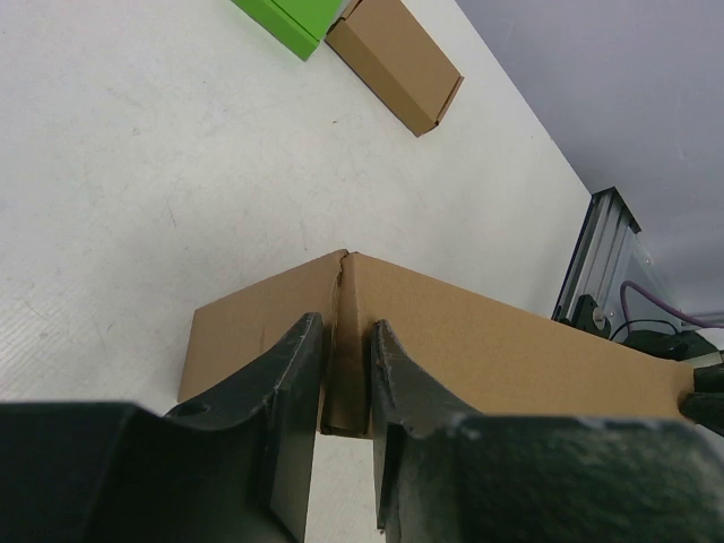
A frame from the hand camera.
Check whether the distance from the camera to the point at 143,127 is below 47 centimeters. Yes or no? yes
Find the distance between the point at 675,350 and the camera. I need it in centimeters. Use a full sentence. Looking through the camera, the point at 675,350 is about 42 centimeters away.
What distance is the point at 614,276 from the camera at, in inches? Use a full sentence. The z-distance from the camera to the point at 614,276 is 25 inches.
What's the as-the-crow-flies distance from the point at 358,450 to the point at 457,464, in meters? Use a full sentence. The point at 358,450 and the point at 457,464 are 0.34 meters apart.
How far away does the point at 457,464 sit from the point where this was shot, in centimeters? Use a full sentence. From the viewpoint of this photo, the point at 457,464 is 3 centimeters away.
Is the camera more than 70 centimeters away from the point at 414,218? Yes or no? no
